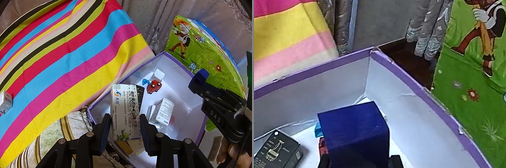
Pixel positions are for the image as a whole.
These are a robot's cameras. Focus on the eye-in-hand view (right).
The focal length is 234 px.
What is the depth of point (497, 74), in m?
0.411
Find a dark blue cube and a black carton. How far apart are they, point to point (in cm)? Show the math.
Dark blue cube: pixel (356, 144), depth: about 9.4 cm
Black carton: pixel (273, 165), depth: about 24.3 cm
Gap in the image plane: about 11.2 cm
Depth gap = 24.3 - 9.4 = 14.9 cm
Total distance = sqrt(gap in the image plane^2 + depth gap^2) = sqrt(11.2^2 + 14.9^2) = 18.6 cm
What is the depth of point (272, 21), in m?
0.235
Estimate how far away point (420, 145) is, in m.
0.273
